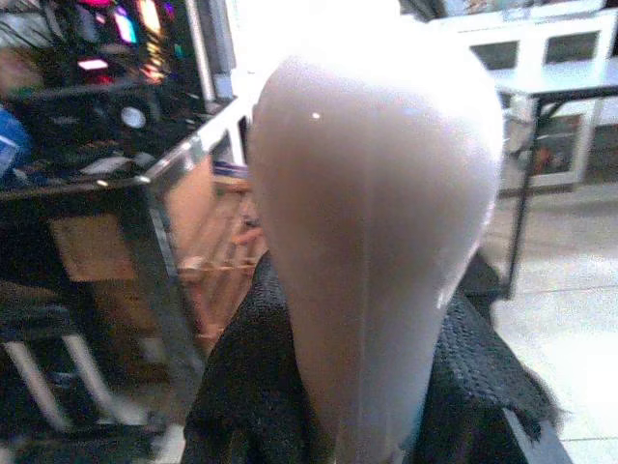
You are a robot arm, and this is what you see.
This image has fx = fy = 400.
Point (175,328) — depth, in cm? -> About 90.2 cm.
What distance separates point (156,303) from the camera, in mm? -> About 874 mm from the camera.
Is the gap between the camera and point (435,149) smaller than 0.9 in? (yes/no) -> No
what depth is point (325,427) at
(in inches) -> 2.5 in from the camera.
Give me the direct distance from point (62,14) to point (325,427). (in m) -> Just about 1.500 m.
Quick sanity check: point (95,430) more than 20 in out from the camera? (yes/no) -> Yes
